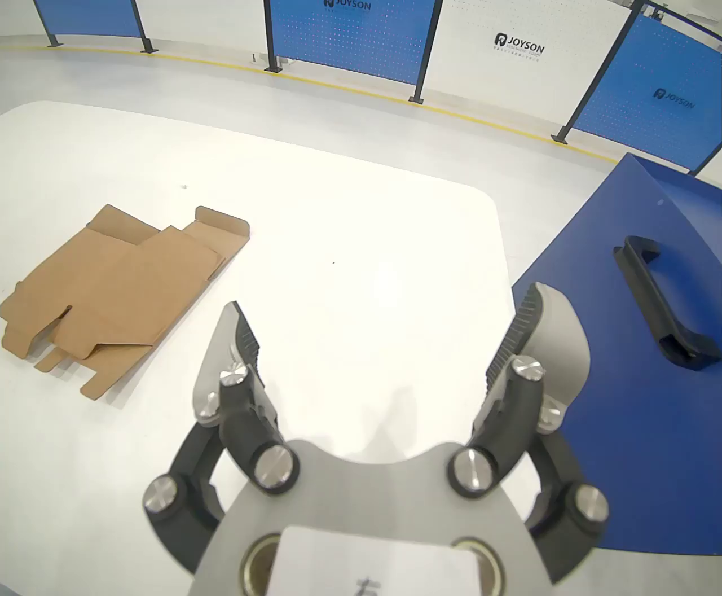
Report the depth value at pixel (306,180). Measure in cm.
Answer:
43.0
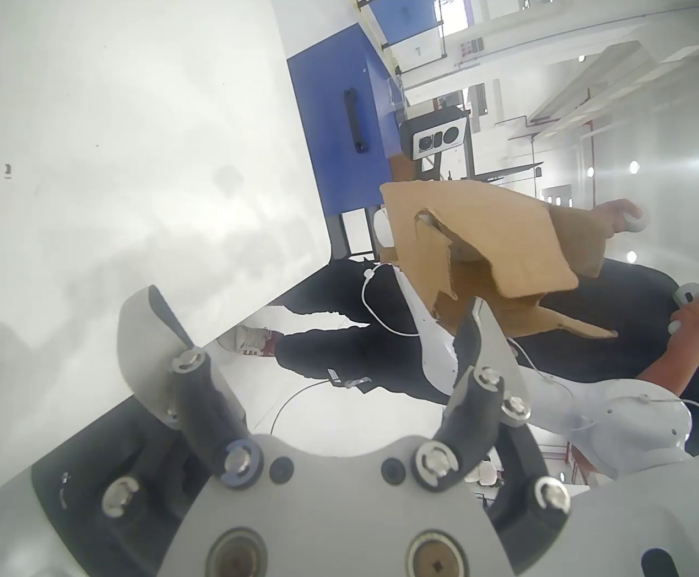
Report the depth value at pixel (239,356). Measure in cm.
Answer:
119.8
